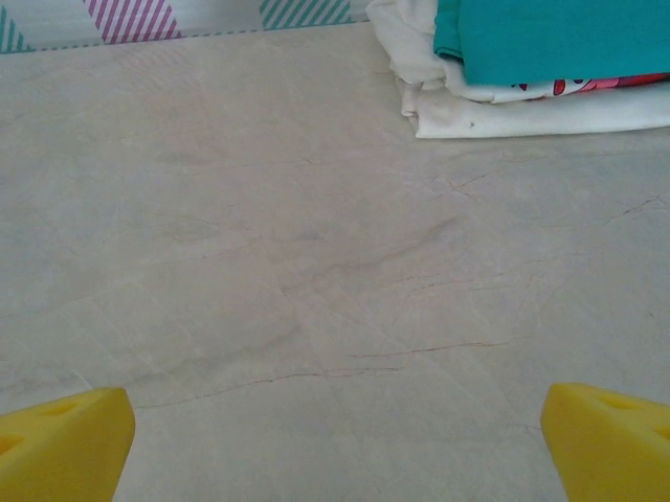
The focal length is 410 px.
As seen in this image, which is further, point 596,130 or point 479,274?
point 596,130

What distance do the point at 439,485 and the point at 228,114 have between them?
265 mm

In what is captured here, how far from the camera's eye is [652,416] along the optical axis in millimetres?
72

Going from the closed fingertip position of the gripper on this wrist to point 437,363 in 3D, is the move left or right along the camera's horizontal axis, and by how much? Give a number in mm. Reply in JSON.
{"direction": "right", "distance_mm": 42}

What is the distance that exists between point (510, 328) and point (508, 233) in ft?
0.174

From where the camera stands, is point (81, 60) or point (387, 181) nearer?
point (387, 181)

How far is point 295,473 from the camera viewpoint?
145 millimetres

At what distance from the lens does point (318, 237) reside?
8.41 inches

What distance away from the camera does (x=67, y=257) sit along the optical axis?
0.225 meters

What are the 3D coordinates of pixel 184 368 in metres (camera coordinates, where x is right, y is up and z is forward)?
(-0.062, -0.050, 0.176)

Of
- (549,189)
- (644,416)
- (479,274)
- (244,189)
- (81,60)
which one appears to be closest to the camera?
(644,416)

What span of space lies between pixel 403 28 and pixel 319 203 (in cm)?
15.1

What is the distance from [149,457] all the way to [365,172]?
177 mm

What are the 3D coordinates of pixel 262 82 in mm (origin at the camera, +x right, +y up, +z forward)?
(-53, 134, 321)

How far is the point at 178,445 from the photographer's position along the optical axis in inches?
6.14

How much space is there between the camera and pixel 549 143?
0.785 feet

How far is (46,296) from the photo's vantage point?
0.209m

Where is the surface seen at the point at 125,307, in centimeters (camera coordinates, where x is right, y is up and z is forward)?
(-10.0, -2.7, 19.9)

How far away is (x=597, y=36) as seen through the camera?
227 mm

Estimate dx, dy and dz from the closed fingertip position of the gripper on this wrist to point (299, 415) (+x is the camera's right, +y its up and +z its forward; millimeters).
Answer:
(-13, -28, 65)

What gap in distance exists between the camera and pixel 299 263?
20.5 cm

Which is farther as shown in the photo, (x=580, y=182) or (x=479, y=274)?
(x=580, y=182)

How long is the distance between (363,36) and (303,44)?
0.173ft

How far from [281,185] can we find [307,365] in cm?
11.4

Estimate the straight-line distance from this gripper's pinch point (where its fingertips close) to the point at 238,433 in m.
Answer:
0.081

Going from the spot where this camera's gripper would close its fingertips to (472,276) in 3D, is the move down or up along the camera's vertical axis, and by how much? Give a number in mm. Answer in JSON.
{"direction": "up", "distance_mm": 24}

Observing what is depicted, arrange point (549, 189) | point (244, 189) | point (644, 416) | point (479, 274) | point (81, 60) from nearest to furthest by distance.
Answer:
1. point (644, 416)
2. point (479, 274)
3. point (549, 189)
4. point (244, 189)
5. point (81, 60)
